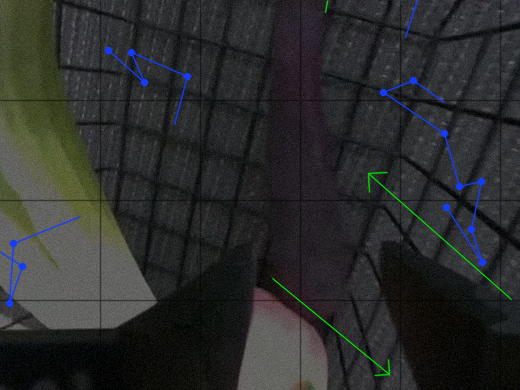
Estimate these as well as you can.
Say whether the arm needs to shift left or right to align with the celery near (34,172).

Left.

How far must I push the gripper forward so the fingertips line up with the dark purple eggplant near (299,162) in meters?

0.091 meters.

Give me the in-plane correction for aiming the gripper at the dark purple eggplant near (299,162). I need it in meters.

0.005 meters left, 0.004 meters up.

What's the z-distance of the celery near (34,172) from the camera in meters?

0.102 meters.

